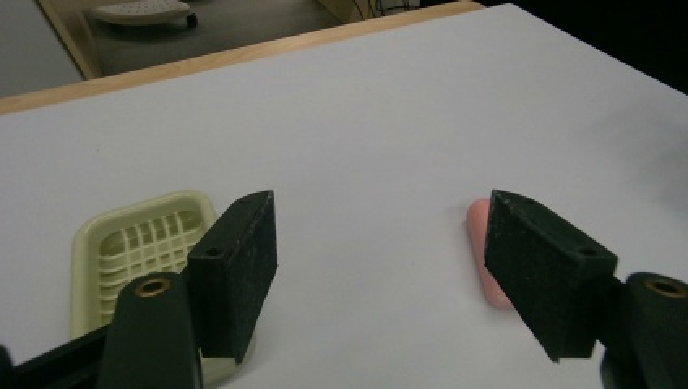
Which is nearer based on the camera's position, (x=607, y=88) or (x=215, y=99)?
(x=215, y=99)

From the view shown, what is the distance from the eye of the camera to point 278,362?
20.5 centimetres

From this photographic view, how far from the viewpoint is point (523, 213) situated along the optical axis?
0.284 feet

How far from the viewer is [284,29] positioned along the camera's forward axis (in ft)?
5.538

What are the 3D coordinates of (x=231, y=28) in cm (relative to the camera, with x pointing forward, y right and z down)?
(168.9, -53.7, -80.1)

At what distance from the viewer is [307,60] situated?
1.378 ft

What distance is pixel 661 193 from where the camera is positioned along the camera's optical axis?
301 mm

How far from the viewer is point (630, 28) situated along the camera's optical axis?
55.9 cm

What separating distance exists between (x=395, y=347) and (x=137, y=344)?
0.185 meters

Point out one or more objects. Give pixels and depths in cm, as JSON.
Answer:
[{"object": "dish", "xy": [138, 250], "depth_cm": 23.2}, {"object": "soap", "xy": [476, 224], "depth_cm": 24.9}]

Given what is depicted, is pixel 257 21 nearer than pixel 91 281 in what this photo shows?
No

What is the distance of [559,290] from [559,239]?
0.011 m

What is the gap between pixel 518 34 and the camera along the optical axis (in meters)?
0.483

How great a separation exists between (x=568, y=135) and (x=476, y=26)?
0.235 meters

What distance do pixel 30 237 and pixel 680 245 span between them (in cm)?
48.4

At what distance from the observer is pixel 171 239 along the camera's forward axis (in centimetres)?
23.9

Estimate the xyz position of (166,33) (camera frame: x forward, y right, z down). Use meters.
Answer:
(1.643, -0.829, -0.758)

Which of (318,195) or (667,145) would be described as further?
(667,145)
